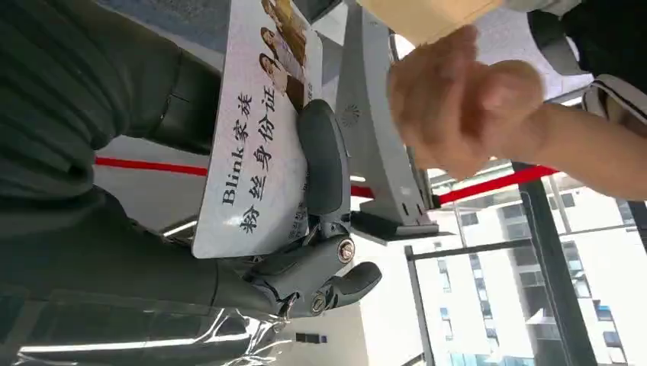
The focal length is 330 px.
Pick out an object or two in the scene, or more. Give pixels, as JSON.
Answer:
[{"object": "card", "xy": [252, 144]}]

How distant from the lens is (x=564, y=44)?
76.0 centimetres

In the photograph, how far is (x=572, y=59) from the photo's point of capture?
2.652 ft
